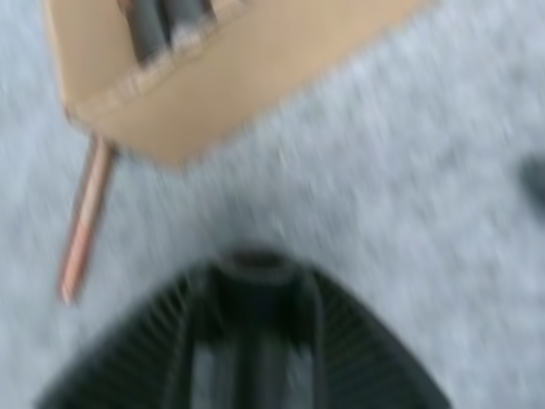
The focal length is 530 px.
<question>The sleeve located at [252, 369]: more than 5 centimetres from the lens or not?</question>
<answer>yep</answer>
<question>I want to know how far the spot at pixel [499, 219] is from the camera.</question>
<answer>roughly 13.6 centimetres</answer>
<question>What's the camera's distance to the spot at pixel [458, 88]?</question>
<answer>roughly 15.2 centimetres</answer>
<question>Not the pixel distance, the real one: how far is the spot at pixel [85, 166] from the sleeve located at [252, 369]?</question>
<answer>roughly 14.0 centimetres</answer>
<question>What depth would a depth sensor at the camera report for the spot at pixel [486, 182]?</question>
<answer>roughly 14.0 centimetres</answer>
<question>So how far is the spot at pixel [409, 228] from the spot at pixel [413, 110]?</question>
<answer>roughly 3.6 centimetres</answer>
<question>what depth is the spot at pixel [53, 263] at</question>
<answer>roughly 21.5 centimetres</answer>
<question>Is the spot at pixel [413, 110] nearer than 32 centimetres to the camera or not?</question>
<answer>yep</answer>
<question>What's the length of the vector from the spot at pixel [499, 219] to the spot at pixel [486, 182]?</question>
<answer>roughly 1.1 centimetres</answer>
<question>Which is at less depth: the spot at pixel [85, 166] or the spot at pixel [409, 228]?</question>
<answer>the spot at pixel [409, 228]</answer>
